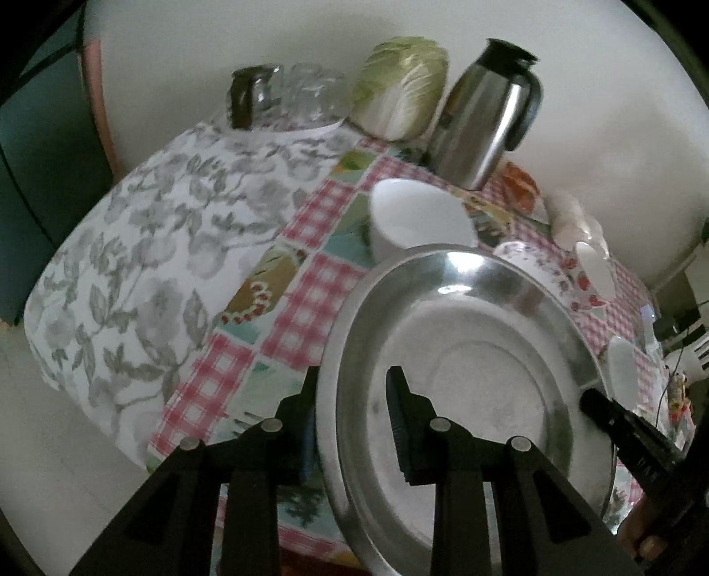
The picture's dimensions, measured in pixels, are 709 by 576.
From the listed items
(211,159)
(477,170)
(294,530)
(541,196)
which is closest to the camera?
(294,530)

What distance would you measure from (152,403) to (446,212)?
1.173 ft

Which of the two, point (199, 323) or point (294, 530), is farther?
point (199, 323)

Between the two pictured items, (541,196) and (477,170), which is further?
(541,196)

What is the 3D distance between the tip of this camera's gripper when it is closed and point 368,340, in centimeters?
2.5

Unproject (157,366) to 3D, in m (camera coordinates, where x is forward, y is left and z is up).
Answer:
(0.196, 0.178, -0.057)

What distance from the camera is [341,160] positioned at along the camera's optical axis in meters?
0.38

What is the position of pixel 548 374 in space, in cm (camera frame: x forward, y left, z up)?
(17.7, -16.1, -5.8)

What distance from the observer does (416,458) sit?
7.1 cm

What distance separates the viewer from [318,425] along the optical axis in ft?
0.30

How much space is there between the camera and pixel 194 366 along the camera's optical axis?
205 mm

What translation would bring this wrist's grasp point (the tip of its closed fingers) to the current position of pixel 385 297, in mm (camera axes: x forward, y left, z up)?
(22, -18, 39)

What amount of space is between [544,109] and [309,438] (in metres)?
0.68

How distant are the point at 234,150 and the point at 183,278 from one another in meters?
0.25

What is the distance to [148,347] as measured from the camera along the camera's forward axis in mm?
202

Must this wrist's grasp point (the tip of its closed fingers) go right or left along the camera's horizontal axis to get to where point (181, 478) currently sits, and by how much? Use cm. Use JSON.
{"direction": "left", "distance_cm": 4.7}

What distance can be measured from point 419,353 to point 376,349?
0.03 metres

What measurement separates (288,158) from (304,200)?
10.6cm

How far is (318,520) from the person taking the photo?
0.517ft

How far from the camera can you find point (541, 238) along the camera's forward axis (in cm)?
39.1

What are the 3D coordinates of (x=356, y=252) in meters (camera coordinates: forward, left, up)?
(0.296, -0.003, 0.057)

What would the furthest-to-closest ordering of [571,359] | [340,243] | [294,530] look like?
[340,243], [571,359], [294,530]

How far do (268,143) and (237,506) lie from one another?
1.550 ft

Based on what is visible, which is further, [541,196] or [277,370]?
[541,196]

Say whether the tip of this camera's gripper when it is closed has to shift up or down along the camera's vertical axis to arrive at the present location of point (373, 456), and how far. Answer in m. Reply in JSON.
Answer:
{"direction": "down", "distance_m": 0.042}

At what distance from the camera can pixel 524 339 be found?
0.618 ft

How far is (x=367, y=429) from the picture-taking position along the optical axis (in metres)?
0.13
